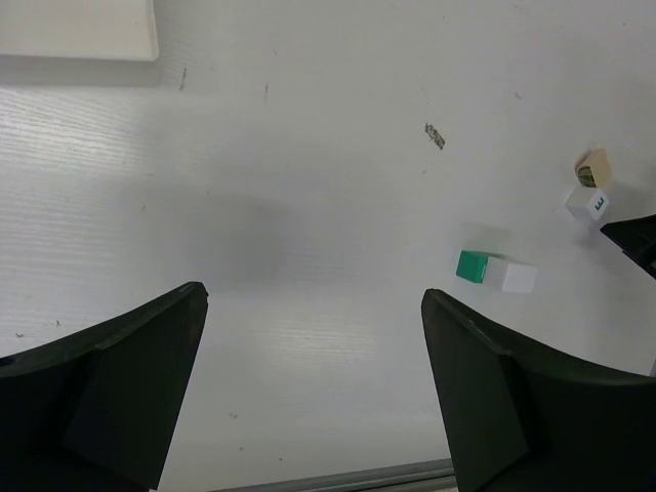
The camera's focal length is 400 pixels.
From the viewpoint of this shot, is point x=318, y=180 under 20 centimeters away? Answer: No
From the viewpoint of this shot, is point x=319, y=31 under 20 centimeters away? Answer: No
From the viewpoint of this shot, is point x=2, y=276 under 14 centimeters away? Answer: No
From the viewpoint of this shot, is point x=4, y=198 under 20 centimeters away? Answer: No
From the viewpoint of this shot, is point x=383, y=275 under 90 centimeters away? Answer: Yes
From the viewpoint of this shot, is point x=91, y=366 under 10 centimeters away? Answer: Yes
